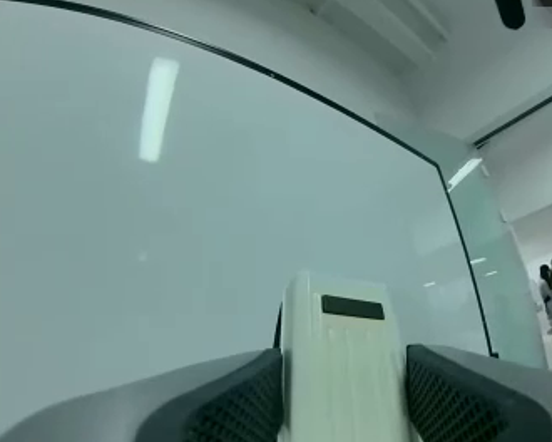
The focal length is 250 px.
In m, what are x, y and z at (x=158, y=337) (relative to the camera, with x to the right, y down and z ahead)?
(-0.106, 0.099, 0.209)

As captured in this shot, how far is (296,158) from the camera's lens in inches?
14.91

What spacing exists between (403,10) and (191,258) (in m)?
2.429

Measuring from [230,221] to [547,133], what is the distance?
359.9 centimetres

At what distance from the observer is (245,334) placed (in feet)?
0.797

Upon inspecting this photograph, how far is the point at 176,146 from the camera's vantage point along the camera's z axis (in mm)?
292

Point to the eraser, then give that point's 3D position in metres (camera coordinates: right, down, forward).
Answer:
(345,427), at (0.021, 0.074, 0.072)

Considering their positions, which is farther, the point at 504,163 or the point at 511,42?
the point at 504,163

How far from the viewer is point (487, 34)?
51.08 inches

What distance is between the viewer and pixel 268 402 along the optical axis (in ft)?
0.262

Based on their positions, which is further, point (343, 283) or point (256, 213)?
point (256, 213)

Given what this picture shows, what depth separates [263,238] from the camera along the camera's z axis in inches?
11.71

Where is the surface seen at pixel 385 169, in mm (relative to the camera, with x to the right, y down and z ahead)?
(229, -112, 497)

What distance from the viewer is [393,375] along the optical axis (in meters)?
0.083

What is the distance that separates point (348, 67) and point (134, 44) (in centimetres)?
162.5

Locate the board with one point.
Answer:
[104, 243]

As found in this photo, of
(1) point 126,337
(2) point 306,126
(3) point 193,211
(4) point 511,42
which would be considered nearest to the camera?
(1) point 126,337

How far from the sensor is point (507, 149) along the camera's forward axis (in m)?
2.224

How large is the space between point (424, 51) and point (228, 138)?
2344 millimetres
